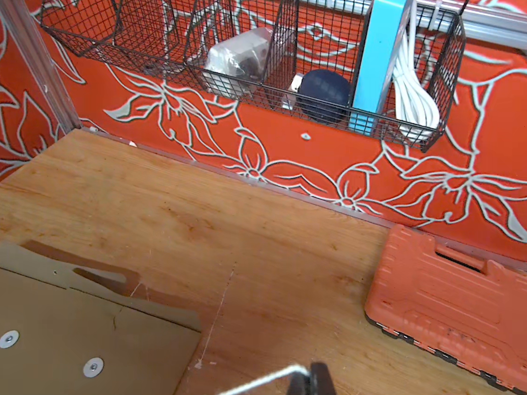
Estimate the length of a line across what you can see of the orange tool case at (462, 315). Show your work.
True span ≈ 19.3 cm
Opposite edges: (445, 360), (484, 261)
Apparent span = sqrt((484 - 445)^2 + (360 - 261)^2) = 106 px
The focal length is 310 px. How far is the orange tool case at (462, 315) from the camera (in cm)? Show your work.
Distance from the camera = focal length * true span / apparent span = 310 * 19.3 / 106 = 56.4 cm
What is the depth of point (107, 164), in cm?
72.5
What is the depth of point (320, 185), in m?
0.724
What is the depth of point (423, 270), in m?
0.556
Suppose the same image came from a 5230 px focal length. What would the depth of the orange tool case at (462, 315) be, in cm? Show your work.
Distance from the camera = focal length * true span / apparent span = 5230 * 19.3 / 106 = 952.3 cm
